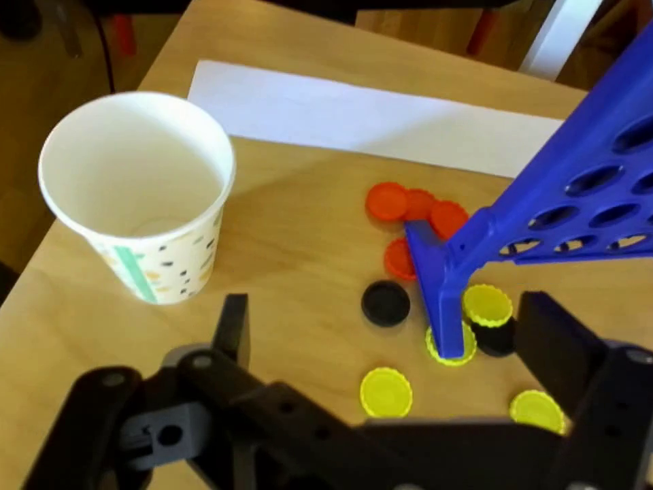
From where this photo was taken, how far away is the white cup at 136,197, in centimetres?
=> 28.8 centimetres
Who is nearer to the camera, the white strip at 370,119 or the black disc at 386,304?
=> The black disc
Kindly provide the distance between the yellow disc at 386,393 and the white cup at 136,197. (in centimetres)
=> 18.8 centimetres
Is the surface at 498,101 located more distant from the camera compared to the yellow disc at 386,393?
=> Yep
